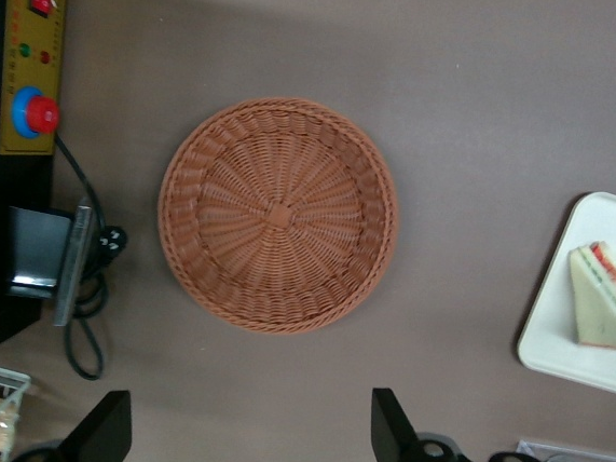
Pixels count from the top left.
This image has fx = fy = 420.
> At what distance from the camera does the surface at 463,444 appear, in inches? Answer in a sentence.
I'd say 24.2 inches.
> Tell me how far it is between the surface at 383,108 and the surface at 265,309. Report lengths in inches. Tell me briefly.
Roughly 11.9 inches.
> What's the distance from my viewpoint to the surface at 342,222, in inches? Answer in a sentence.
The camera is 21.3 inches from the surface at 342,222.
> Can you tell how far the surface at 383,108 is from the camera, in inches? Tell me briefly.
Looks like 21.3 inches.
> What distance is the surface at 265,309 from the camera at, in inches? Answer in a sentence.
The surface at 265,309 sits about 21.4 inches away.
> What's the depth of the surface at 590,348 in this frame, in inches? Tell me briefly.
Approximately 23.4 inches.
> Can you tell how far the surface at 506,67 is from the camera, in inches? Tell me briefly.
About 21.1 inches.
